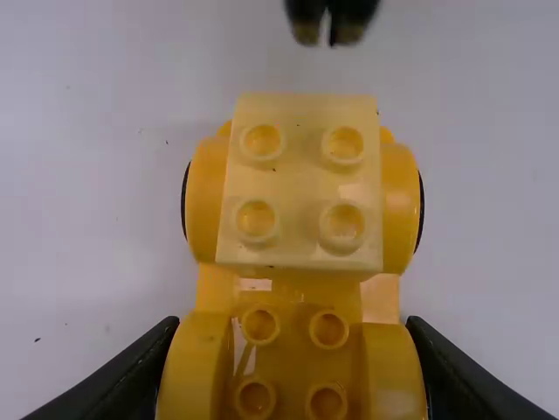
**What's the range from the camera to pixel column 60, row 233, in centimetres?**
11.4

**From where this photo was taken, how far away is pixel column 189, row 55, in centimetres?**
12.7

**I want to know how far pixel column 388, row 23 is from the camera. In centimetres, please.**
12.5

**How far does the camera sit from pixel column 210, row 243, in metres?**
0.084

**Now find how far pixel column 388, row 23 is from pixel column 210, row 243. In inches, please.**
4.1

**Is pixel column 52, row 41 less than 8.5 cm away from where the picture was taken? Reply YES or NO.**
NO.

